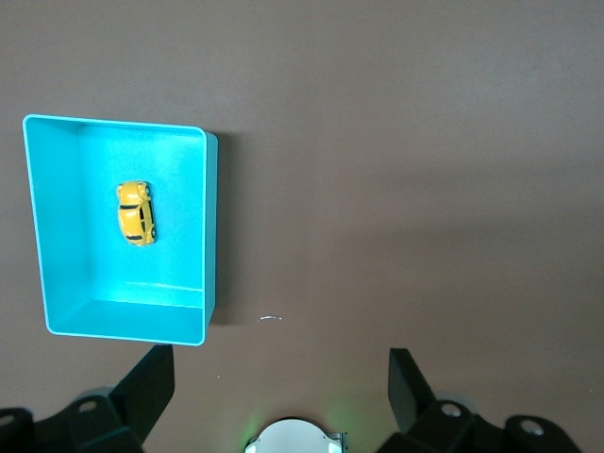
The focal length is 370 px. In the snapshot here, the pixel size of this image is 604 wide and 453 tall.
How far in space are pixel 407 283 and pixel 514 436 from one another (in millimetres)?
551

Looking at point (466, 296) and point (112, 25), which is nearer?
point (112, 25)

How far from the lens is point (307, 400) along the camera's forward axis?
69.3 cm

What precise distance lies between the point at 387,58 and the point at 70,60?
0.475 metres

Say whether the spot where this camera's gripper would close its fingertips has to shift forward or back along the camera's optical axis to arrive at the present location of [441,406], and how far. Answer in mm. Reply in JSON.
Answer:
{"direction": "back", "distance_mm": 56}

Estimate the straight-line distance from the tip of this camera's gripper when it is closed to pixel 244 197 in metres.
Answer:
0.455

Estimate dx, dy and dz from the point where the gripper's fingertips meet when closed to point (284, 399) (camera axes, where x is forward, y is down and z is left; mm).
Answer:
(528, 259, 29)

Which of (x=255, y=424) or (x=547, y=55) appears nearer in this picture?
(x=547, y=55)

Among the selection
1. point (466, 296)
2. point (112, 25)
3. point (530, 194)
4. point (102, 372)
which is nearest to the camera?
point (112, 25)

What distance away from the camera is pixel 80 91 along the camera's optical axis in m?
0.556

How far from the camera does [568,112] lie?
556 millimetres

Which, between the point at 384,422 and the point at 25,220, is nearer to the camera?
the point at 25,220

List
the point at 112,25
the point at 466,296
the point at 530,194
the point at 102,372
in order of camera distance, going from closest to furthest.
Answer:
the point at 112,25
the point at 530,194
the point at 466,296
the point at 102,372

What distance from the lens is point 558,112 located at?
0.557 meters

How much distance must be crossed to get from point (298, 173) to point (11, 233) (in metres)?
0.498

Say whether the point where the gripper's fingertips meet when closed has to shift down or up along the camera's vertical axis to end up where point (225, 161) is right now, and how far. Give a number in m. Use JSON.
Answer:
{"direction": "up", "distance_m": 0.171}

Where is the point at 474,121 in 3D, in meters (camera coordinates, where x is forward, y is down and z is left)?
(0.561, -0.169, -0.261)

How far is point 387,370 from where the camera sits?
0.675m

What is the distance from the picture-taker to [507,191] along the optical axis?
1.928 ft

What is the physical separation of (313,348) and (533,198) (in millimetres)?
451

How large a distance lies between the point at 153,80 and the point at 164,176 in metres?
0.144

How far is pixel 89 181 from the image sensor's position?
592mm

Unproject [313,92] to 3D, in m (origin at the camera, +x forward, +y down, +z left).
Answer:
(0.553, -0.210, -0.013)

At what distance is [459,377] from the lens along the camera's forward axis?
677 mm

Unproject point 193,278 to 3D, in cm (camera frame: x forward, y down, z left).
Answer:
(63.4, 8.4, 19.3)

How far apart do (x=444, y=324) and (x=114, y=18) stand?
2.366 feet

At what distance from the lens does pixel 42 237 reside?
20.38 inches
